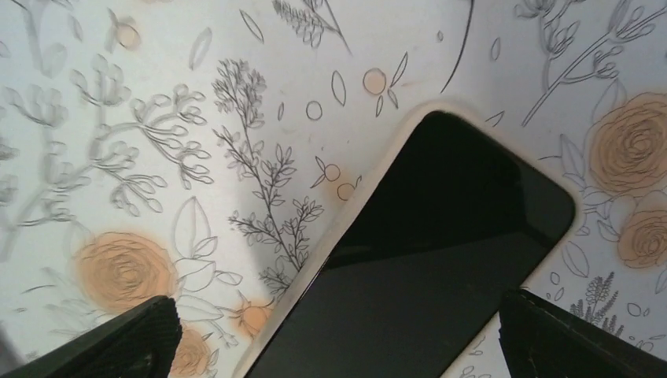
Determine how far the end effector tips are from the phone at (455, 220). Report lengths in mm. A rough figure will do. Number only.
60
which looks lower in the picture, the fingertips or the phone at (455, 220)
the fingertips
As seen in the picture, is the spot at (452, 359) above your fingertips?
no
